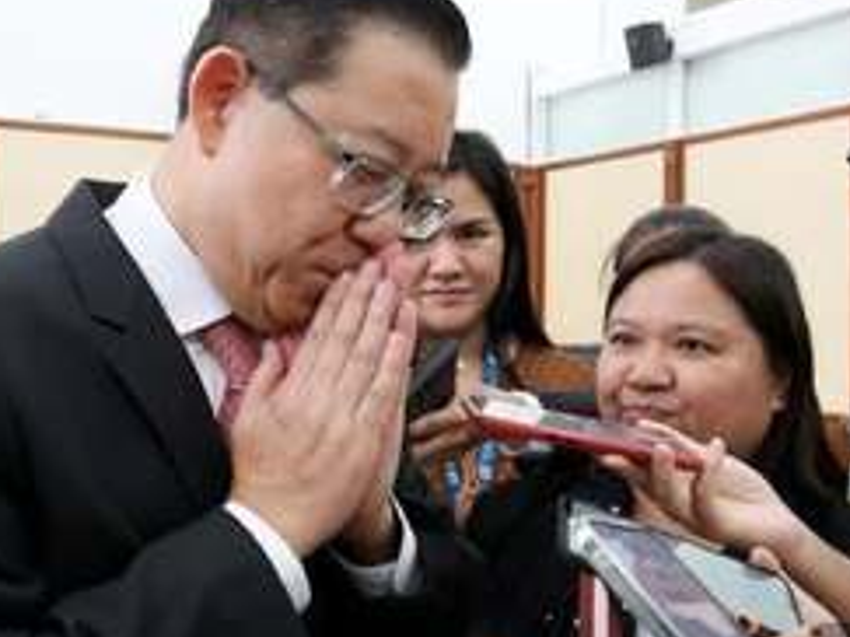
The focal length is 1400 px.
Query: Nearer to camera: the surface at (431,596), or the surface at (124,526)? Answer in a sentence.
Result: The surface at (124,526) is nearer.
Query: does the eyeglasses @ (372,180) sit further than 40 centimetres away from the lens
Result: yes
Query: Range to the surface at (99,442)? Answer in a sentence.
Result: It's 69.9 centimetres away.
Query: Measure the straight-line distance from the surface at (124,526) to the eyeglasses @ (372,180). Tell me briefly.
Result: roughly 23.7 centimetres
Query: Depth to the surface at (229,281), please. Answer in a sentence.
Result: The camera is 77.3 centimetres from the surface at (229,281).
